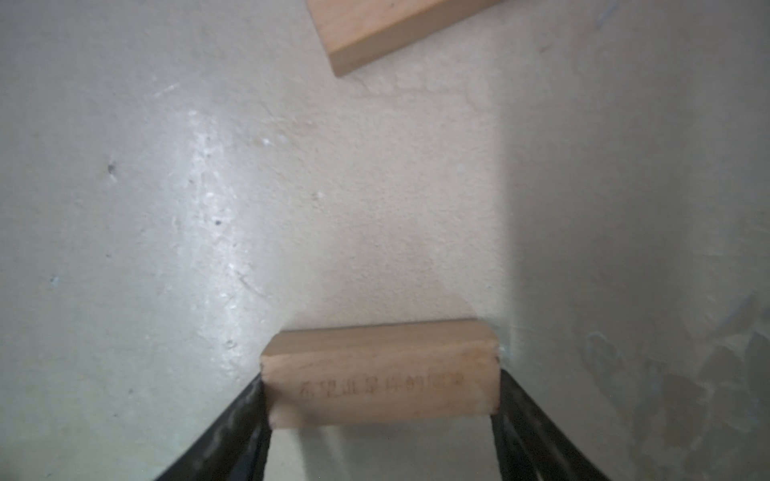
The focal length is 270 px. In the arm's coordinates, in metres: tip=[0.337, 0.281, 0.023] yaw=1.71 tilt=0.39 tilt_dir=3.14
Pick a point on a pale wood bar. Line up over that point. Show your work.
Pale wood bar: at (379, 375)
Going straight down, the gripper lands at: (377, 391)
Error right in the image ≈ 0.000 m
Error up in the image ≈ 0.010 m
Image right, in the arm's axes = (cos(yaw), sin(yaw)) = (cos(1.71), sin(1.71)) = (-0.139, 0.990)
Image up, in the arm's axes = (-sin(yaw), cos(yaw)) = (-0.990, -0.139)
Move = error right * image right + error up * image up = 0.000 * (-0.139, 0.990) + 0.010 * (-0.990, -0.139) = (-0.010, -0.001) m
Goal = tip + move = (0.337, 0.281) + (-0.010, -0.001) = (0.327, 0.280) m
Length of the move = sqrt((-0.010)^2 + (-0.001)^2) = 0.010 m
Lined up before the move (within 0.02 m)? 0.010 < 0.02, so yes
